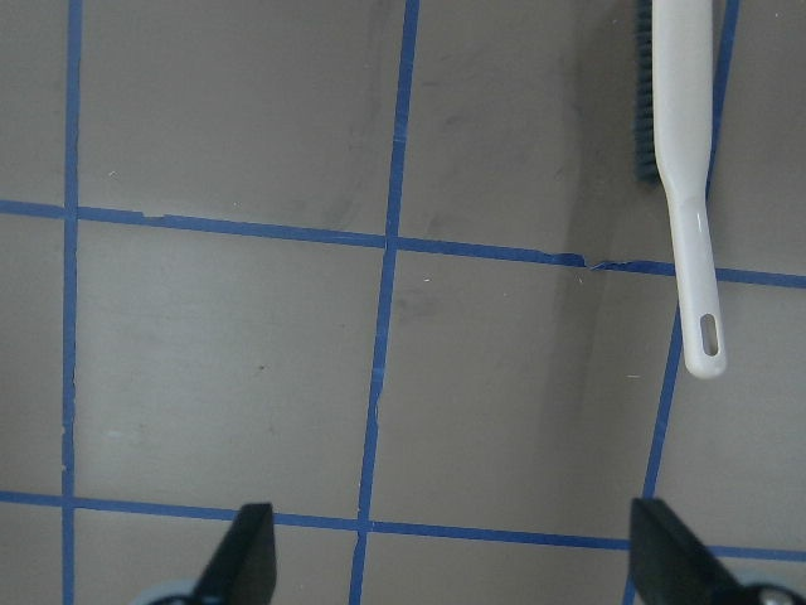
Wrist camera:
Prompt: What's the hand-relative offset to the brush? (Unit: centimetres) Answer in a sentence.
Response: To land the fingertips on the brush, translate the gripper 16.4 cm to the right, 21.8 cm up and 24.3 cm forward.

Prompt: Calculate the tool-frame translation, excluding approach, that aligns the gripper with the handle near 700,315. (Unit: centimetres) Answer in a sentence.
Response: Before approaching the handle near 700,315, the arm must first move 18.3 cm to the right and 2.9 cm up.

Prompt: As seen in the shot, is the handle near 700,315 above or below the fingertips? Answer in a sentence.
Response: The handle near 700,315 appears above the fingertips in the shot.

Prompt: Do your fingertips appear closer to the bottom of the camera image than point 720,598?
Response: No.

